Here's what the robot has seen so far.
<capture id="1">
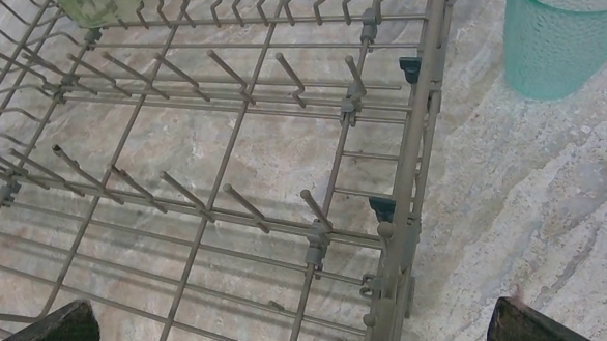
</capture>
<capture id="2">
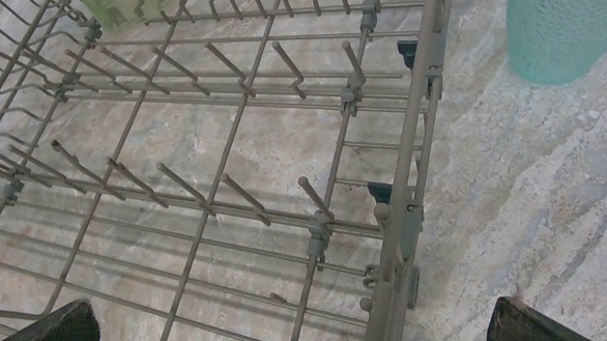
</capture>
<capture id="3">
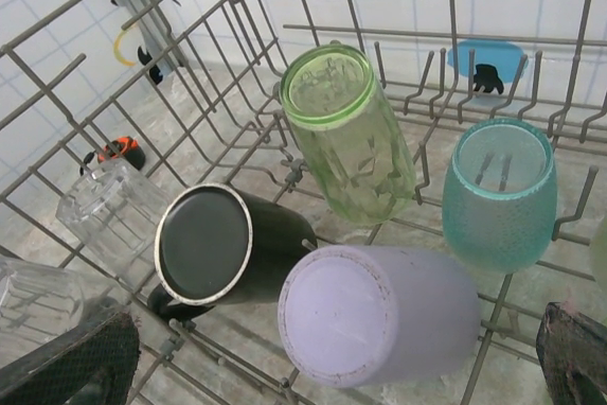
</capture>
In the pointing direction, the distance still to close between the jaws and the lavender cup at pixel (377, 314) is 6.0 cm.
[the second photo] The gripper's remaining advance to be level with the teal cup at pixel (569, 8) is 16.8 cm.
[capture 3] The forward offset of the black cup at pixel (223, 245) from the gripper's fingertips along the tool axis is 14.7 cm.
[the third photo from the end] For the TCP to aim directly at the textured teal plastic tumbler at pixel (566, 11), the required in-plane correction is 14.8 cm right and 5.7 cm up.
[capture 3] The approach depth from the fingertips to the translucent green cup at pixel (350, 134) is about 16.4 cm.
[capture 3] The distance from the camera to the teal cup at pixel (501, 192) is 22.3 cm.
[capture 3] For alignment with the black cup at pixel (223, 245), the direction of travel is left.
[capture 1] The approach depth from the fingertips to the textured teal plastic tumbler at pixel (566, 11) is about 16.3 cm.
